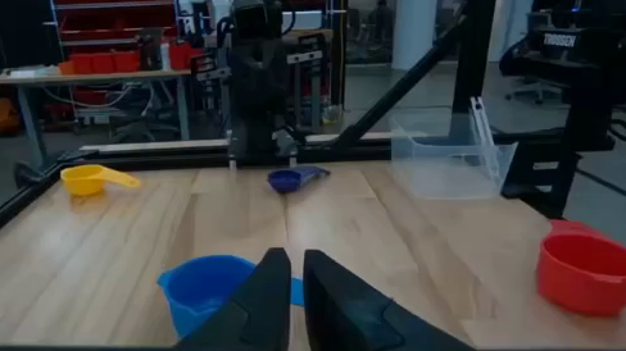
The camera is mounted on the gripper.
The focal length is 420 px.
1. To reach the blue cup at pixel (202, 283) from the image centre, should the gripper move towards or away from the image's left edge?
towards
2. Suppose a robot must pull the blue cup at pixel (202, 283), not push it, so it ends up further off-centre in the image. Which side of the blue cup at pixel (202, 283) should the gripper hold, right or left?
left
